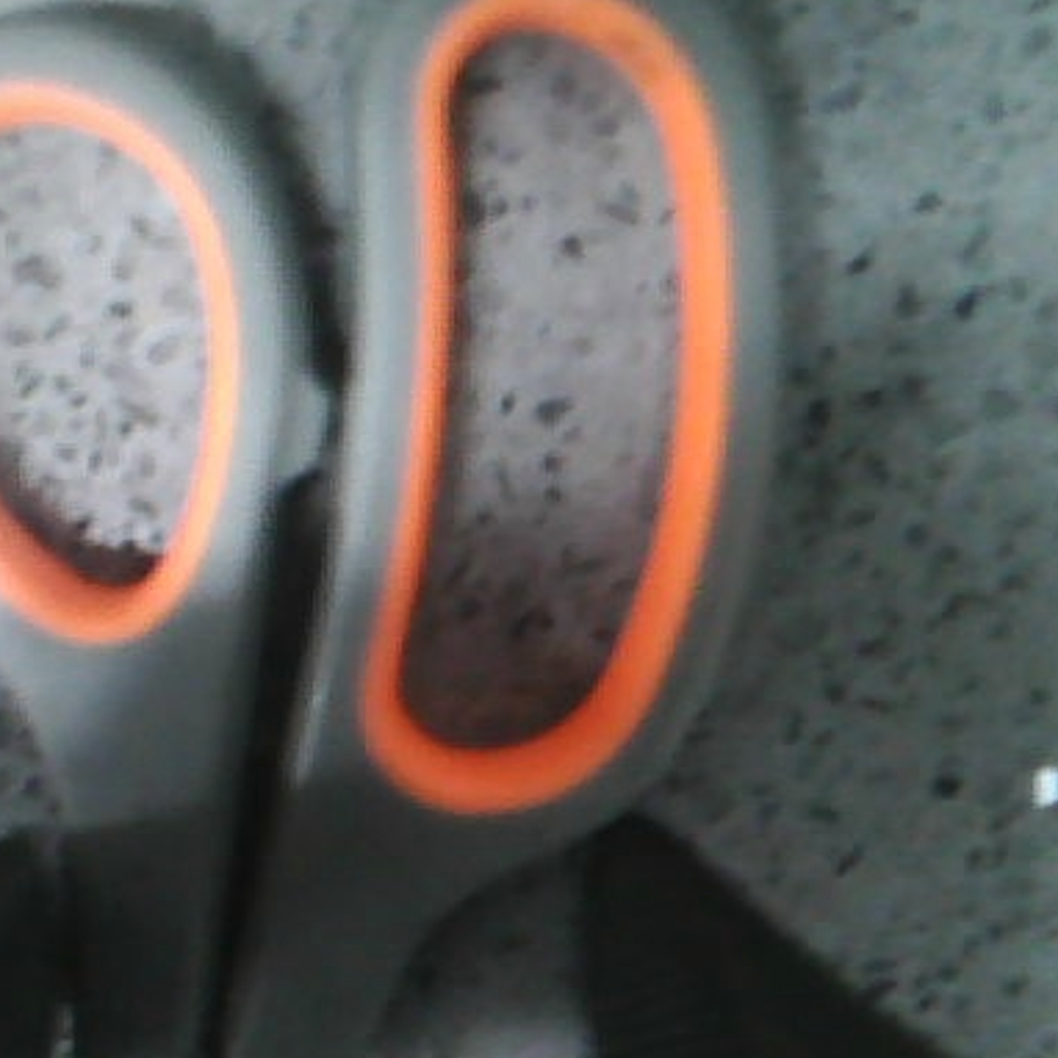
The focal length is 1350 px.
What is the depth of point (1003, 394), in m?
0.115
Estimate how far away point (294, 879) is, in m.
0.115
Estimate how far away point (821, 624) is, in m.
0.119
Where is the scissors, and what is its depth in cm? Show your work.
Pixel: (250, 909)
Edges: (6, 669), (767, 429)
Size in the image = √((767 − 6)² + (669 − 429)²) = 798 px
True size ≈ 6.4 cm
Depth = focal length × true size / size in the image = 1350 × 6.4 / 798 = 10.8 cm
